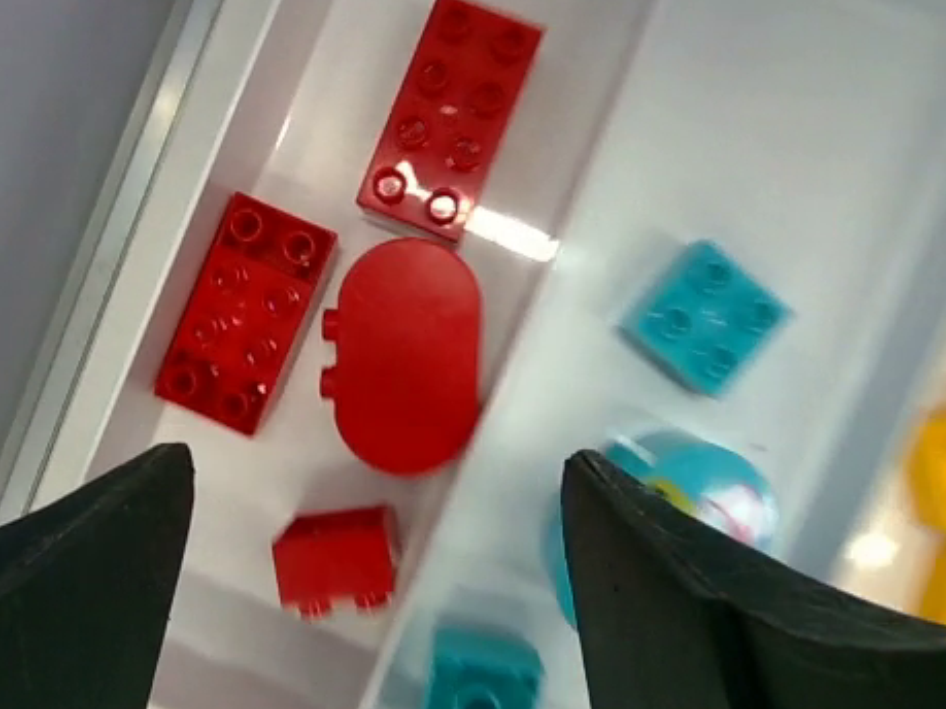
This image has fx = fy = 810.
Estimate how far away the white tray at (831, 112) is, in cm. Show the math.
Physical span ≈ 10.4 cm
Edge pixels: (530, 311), (885, 460)
Apparent span = sqrt((885 - 530)^2 + (460 - 311)^2) = 385 px
Distance from the camera = focal length * physical span / apparent span = 810 * 10.4 / 385 = 21.9 cm
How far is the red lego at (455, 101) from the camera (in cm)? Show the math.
Physical span ≈ 6.0 cm
Edge pixels: (408, 223), (490, 12)
Apparent span = sqrt((490 - 408)^2 + (223 - 12)^2) = 226 px
Distance from the camera = focal length * physical span / apparent span = 810 * 6.0 / 226 = 21.5 cm
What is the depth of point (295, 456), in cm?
24.3
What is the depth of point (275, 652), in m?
0.247
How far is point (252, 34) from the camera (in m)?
0.223
